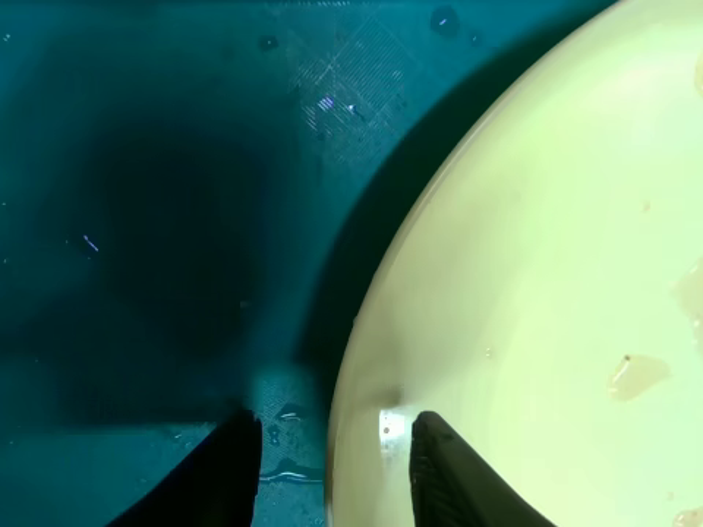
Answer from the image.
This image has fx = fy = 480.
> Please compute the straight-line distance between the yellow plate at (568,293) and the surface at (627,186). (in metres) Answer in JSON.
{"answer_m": 0.026}
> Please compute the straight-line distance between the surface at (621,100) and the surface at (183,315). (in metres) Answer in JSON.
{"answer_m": 0.098}
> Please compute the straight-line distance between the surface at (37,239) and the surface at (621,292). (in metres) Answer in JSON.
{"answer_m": 0.123}
